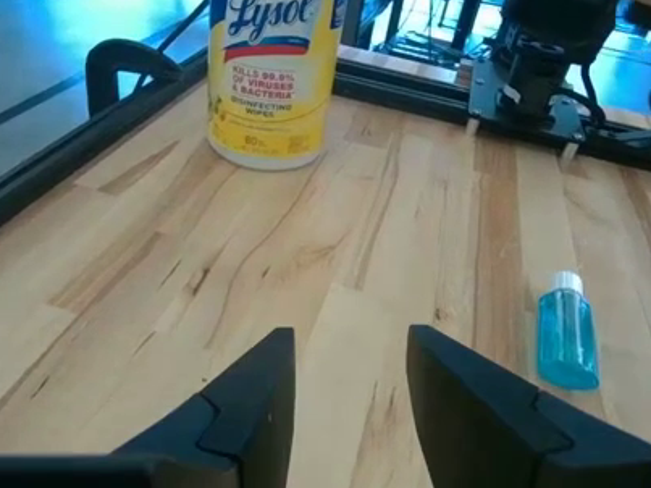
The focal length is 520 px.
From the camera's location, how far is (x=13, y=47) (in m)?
2.824

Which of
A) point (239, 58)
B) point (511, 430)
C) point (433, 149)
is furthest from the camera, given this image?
point (433, 149)

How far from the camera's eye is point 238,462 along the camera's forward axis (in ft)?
0.181

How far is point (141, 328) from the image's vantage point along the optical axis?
299mm

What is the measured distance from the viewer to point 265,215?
1.332 feet

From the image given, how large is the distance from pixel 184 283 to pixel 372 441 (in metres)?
0.154

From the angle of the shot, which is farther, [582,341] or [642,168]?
[642,168]

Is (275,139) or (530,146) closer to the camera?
(275,139)

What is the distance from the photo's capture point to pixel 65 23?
3215 millimetres

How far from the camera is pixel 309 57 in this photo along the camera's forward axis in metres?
0.407

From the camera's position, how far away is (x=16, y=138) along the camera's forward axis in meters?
2.114

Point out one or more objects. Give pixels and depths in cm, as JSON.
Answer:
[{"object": "small teal-blue tube", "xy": [569, 330], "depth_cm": 32.5}]

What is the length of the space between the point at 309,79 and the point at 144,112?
182 millimetres

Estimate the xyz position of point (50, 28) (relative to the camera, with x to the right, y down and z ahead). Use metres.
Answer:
(-1.663, -1.304, 3.111)

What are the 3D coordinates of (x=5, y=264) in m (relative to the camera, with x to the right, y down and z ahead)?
(-0.204, 0.013, 0.324)

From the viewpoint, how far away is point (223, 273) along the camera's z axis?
1.142ft

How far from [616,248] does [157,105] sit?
1.450ft

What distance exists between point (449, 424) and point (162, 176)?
0.388 m
